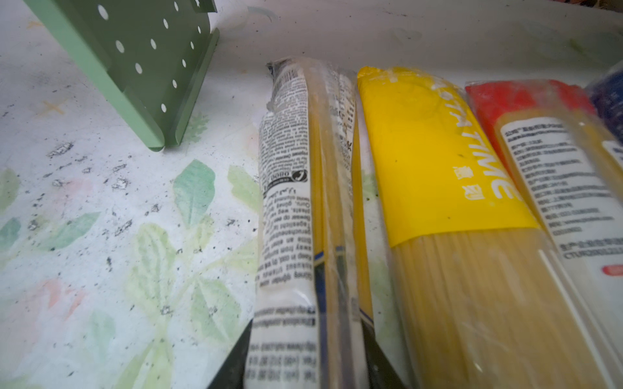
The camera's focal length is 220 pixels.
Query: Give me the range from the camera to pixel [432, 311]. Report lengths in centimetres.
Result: Its depth is about 9.8 cm.
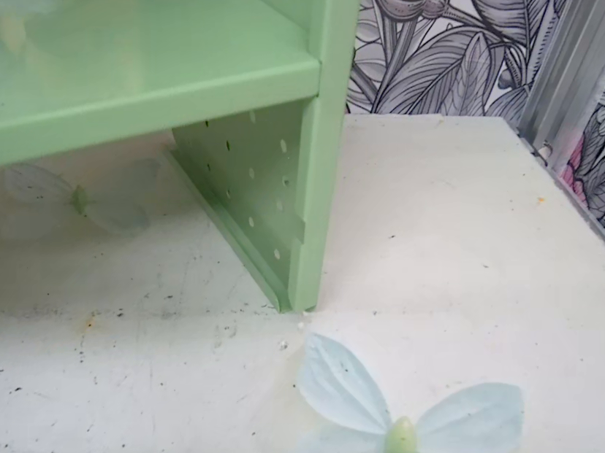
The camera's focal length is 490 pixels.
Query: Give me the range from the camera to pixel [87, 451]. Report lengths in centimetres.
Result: Its depth is about 18.5 cm.
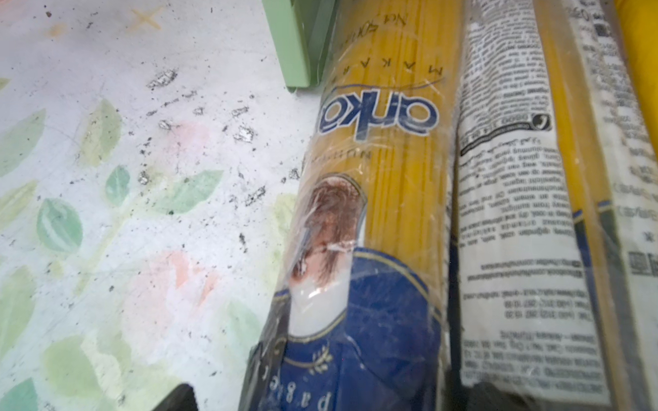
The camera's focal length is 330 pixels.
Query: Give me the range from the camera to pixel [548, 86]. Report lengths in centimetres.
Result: Its depth is about 12.8 cm.
